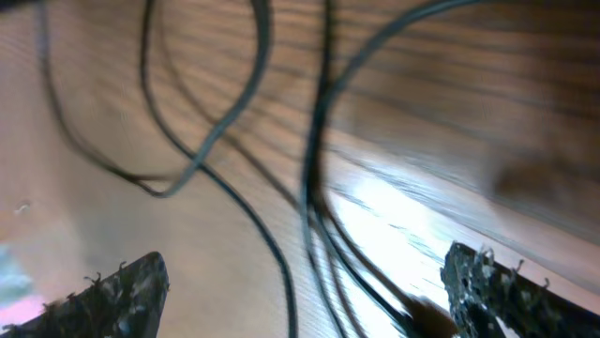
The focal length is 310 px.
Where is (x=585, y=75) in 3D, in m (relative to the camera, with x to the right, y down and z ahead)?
(0.085, -0.027, 0.089)

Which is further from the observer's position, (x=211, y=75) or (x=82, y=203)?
(x=82, y=203)

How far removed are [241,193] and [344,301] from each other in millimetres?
85

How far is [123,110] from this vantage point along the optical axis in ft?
0.80

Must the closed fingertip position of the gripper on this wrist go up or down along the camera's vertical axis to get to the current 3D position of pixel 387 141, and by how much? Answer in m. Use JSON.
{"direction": "up", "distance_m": 0.046}

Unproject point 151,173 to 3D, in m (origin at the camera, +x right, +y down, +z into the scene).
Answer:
(-0.116, 0.004, 0.241)

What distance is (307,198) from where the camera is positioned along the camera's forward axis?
158 millimetres

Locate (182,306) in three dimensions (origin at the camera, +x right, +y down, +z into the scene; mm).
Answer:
(-100, 120, 263)

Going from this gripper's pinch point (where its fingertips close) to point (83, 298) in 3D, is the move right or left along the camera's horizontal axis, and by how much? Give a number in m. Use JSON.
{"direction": "left", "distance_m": 0.045}

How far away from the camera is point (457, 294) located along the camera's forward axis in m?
0.09

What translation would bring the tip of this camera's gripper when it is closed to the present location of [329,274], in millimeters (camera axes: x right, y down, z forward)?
(17, 22, 66)

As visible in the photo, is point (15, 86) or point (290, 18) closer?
point (290, 18)

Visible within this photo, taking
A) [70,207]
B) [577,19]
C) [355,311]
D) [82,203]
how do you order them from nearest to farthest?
1. [577,19]
2. [355,311]
3. [82,203]
4. [70,207]

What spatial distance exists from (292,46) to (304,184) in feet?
0.22

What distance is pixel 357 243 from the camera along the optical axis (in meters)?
0.15

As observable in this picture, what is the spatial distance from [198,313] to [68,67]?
25.6 cm

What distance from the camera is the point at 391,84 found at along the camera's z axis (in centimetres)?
12.1

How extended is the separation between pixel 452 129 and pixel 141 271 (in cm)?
11.2

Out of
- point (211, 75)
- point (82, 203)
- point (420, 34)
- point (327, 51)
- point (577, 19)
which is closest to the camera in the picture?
point (577, 19)

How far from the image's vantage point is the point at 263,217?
0.588 feet

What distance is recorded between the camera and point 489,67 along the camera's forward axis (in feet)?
0.33

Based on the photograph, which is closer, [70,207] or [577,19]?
[577,19]

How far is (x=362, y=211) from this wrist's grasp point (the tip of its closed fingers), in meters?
0.06

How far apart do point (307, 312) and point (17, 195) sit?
22.58 inches

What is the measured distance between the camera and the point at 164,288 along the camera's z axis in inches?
3.72

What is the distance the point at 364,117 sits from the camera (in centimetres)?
13.0

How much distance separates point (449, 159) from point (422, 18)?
0.05 m
